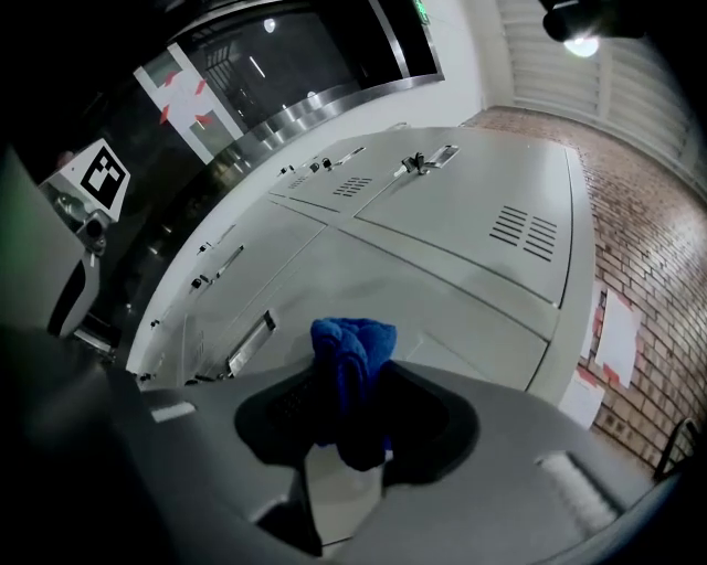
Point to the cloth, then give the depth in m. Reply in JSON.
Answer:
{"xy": [351, 354], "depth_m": 0.081}

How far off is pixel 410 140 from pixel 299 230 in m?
0.363

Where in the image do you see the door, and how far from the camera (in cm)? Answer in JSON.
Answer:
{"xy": [442, 297], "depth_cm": 12.4}

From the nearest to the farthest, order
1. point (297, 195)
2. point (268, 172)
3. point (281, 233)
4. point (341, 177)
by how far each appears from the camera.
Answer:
1. point (281, 233)
2. point (341, 177)
3. point (297, 195)
4. point (268, 172)

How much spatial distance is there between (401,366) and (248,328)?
8.15 inches

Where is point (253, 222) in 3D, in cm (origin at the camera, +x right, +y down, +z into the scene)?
(-30.4, -17.6, 44.3)

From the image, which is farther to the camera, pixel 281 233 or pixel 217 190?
pixel 217 190

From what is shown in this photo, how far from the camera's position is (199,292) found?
0.365 meters

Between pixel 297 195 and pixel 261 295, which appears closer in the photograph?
pixel 261 295

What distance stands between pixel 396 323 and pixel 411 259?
64mm

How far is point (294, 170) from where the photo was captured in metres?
0.628

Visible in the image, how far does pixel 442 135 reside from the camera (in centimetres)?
30.2

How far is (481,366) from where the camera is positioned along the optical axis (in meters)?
0.087

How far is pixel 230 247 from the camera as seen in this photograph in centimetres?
41.9

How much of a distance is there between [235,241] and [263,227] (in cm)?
13.8

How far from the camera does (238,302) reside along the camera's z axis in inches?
9.59

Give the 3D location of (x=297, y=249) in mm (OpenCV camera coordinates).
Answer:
(-87, -47, 246)

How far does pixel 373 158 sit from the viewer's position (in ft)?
1.129

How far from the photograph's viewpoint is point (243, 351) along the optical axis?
180mm
